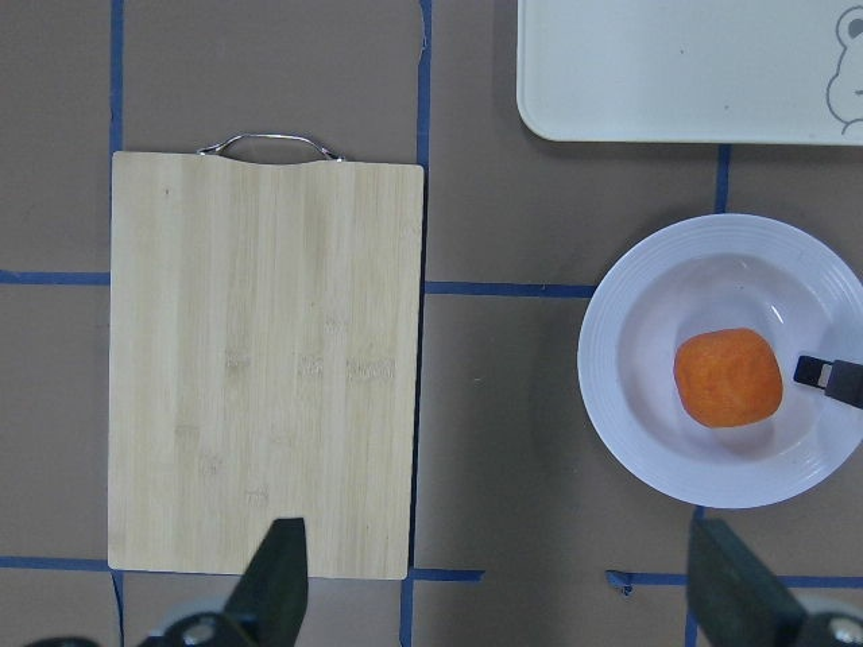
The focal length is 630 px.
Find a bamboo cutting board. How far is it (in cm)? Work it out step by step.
Pixel: (264, 282)
Edges: (111, 360), (415, 371)
Span in the image = sqrt((415 - 111)**2 + (371 - 360)**2) = 304 px
Real span ~ 24.1 cm
Depth = focal length * real span / span in the image = 630 * 24.1 / 304 = 49.9 cm
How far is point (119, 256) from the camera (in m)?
0.49
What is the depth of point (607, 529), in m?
0.52
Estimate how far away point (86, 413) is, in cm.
50.9
